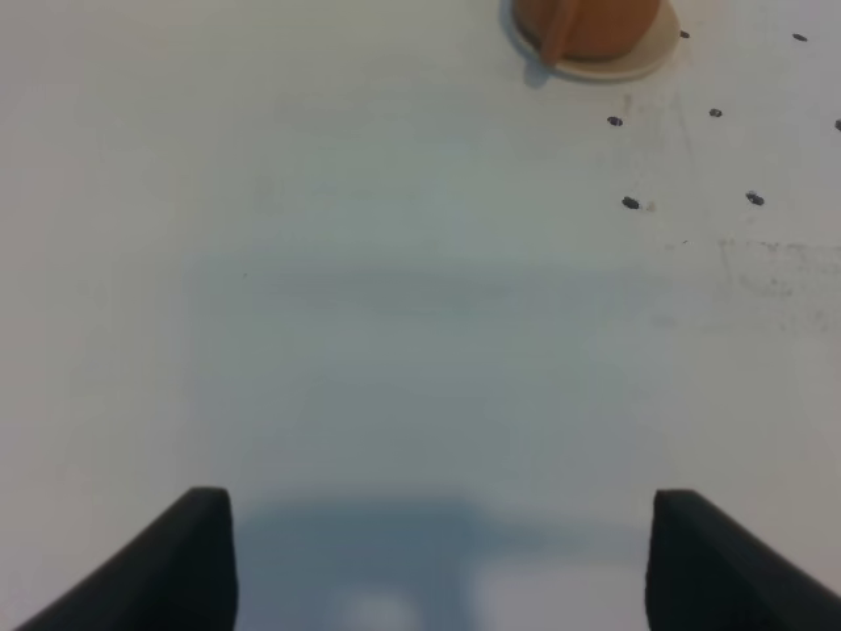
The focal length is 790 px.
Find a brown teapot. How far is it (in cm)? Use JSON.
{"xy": [568, 29], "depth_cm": 45.7}
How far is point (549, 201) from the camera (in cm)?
42.8
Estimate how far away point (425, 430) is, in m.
0.351
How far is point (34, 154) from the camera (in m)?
0.423
